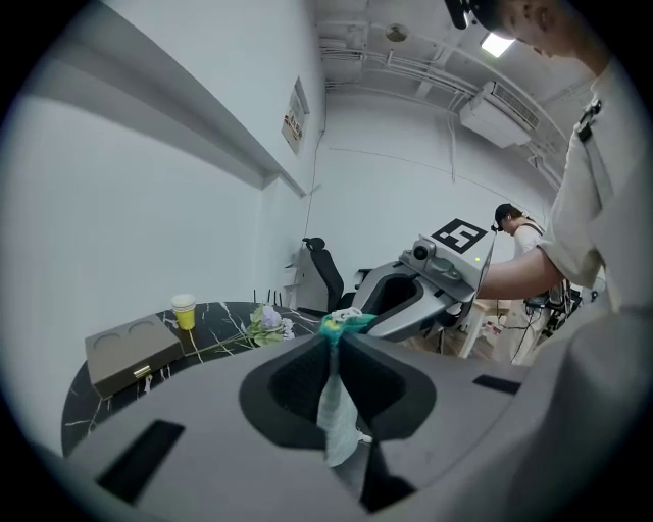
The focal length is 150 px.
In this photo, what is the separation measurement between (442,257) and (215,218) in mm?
882

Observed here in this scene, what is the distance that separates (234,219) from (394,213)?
1.648 m

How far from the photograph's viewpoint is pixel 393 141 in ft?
5.257

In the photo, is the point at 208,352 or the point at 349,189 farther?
the point at 349,189

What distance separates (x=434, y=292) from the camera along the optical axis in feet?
0.461

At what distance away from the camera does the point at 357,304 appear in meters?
0.149

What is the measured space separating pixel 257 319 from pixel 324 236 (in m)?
1.465

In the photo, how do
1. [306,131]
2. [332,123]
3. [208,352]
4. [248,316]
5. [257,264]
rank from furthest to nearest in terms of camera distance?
[332,123], [306,131], [257,264], [248,316], [208,352]

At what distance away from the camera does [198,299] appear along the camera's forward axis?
593mm

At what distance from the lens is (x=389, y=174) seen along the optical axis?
65.62 inches

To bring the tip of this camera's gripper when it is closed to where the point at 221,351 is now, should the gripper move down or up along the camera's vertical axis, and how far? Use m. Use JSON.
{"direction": "down", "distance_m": 0.201}

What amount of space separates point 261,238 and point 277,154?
59.4cm

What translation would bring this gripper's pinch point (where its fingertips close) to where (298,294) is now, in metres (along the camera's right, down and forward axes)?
(-0.408, 0.396, 1.782)

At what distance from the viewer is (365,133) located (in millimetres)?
1604

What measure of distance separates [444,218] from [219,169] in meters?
2.297

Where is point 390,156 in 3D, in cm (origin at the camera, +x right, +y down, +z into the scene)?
(74.7, -127.3, 163.4)

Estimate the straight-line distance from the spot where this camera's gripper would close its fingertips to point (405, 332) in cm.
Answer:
6.2

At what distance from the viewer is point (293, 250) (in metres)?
1.688

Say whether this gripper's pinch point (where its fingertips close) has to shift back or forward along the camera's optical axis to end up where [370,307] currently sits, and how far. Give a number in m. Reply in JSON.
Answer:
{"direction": "forward", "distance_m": 0.031}

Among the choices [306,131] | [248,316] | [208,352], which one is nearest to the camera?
[208,352]

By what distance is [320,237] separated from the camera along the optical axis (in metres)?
1.806

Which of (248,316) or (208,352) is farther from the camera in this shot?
(248,316)

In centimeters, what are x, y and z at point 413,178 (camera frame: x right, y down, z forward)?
(104.3, -99.9, 165.7)

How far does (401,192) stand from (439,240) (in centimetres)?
187.0

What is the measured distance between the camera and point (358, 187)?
5.592 ft

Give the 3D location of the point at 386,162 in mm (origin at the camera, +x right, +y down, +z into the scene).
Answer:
(688, -1184, 1649)

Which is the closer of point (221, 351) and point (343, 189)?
point (221, 351)
